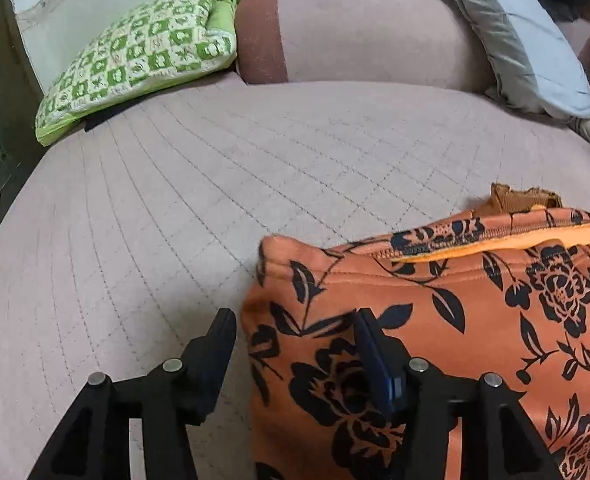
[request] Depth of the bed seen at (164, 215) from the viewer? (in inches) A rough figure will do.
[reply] Depth: 9in.
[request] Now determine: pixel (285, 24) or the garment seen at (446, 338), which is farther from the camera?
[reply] Pixel (285, 24) is further.
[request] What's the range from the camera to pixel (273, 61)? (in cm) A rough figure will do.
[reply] 40cm.
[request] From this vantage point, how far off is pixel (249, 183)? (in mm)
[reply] 257mm or so.
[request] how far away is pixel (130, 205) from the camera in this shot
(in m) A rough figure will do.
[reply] Depth: 0.25m.
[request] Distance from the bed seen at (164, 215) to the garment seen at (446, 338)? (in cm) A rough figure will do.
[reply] Around 25cm.
